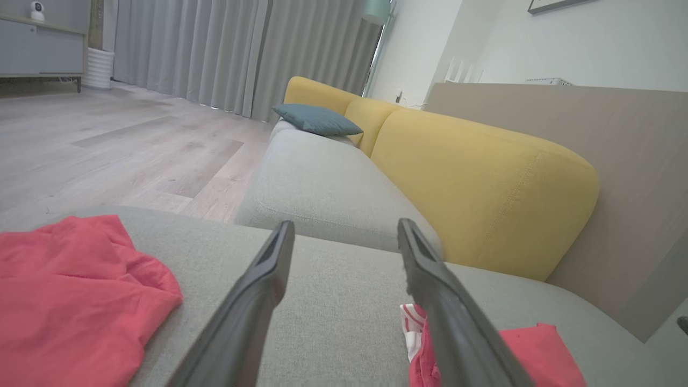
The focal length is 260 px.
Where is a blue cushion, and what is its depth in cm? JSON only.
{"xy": [316, 120], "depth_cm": 164.6}
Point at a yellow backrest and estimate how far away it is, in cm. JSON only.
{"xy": [500, 187], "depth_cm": 66.1}
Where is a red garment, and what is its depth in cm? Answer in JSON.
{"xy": [92, 293], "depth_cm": 19.3}
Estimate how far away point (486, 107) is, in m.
1.235
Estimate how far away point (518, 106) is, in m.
1.053
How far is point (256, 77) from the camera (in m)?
3.312
